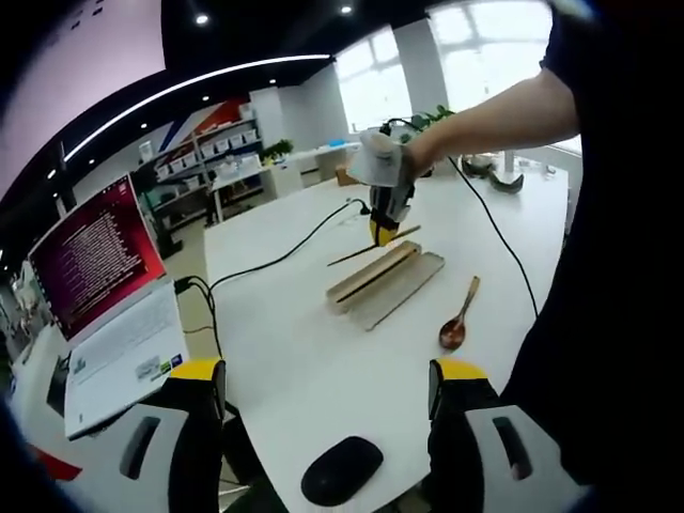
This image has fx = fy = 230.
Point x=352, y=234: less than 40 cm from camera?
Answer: no
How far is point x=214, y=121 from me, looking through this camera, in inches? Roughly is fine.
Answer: 161 in
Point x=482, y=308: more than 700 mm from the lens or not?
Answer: no
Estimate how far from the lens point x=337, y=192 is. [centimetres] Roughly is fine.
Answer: 102 cm
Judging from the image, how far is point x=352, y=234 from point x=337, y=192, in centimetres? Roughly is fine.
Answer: 45 cm
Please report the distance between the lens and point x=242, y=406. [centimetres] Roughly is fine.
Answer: 26 cm
